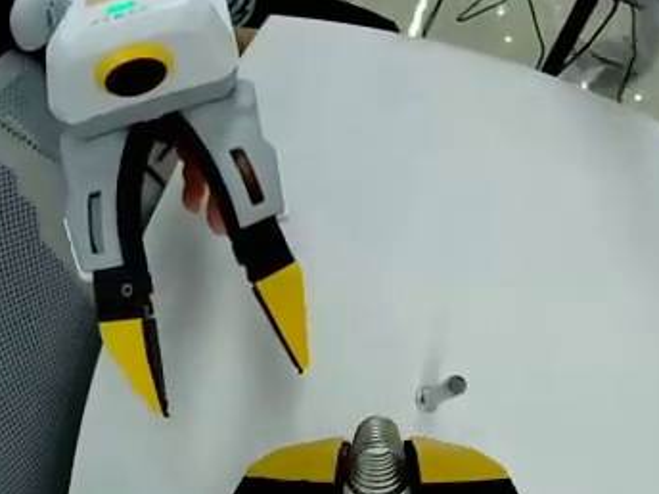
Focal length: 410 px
Along the optical axis, the surface at (418, 98) lies beyond the surface at (284, 326) by 207mm.
The depth of the surface at (485, 157) is 346mm.
The surface at (83, 179) lies at roughly 149mm from the camera.
The surface at (556, 427) is at a depth of 233mm.
